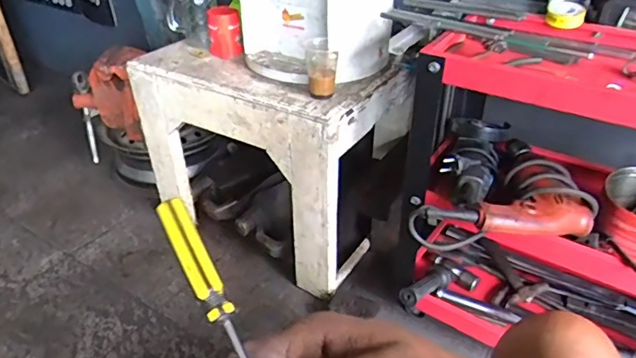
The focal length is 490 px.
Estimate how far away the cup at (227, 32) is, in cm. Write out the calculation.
Edges: (222, 5), (227, 59)
Real span ~ 11.2 cm
Span in pixels = sqrt((227 - 222)**2 + (59 - 5)**2) = 54 px
Distance = focal length * real span / span in pixels = 490 * 11.2 / 54 = 101.6 cm
